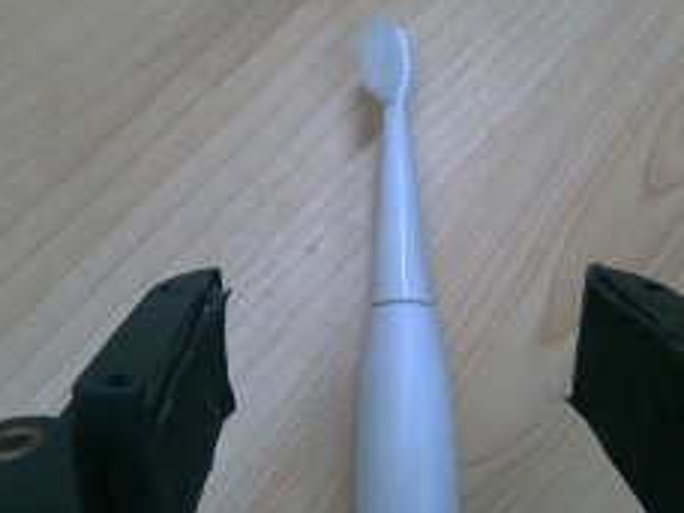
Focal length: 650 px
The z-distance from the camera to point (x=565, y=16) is 20.8 cm.
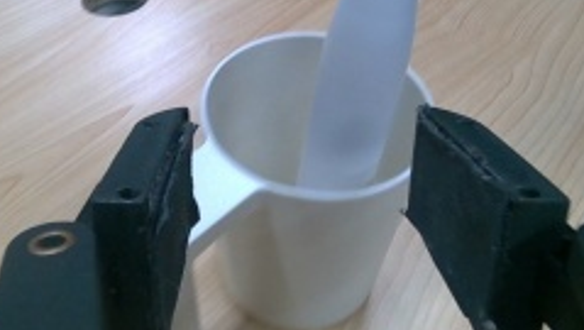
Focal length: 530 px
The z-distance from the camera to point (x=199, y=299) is 22.9 cm.
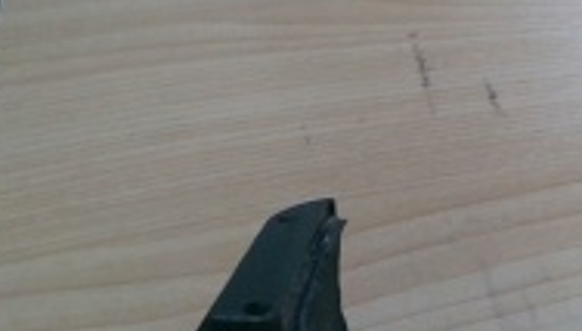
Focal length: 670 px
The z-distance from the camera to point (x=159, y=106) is 24.0 cm.
